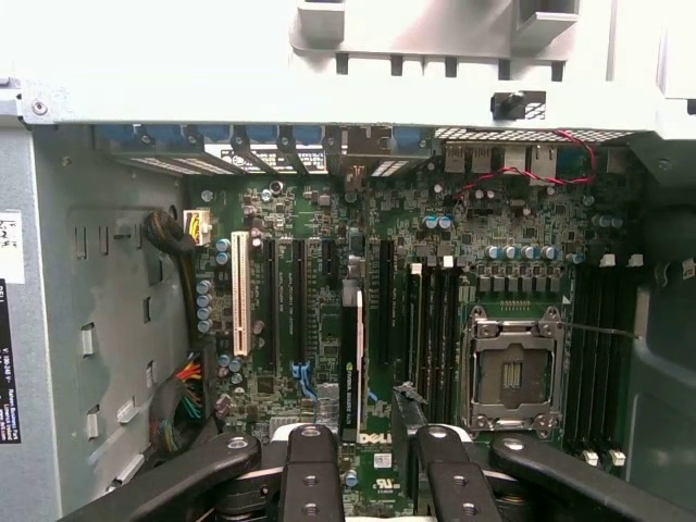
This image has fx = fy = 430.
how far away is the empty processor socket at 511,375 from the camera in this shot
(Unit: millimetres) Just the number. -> 316
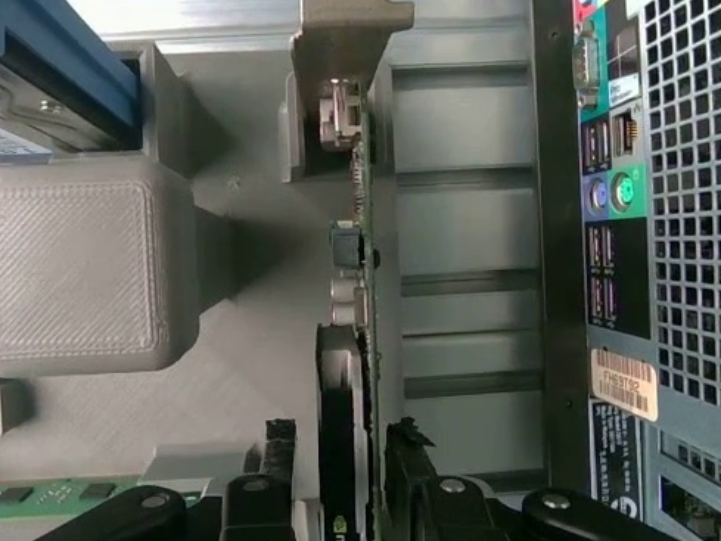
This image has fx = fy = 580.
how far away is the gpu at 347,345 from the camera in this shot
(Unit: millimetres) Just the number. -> 148
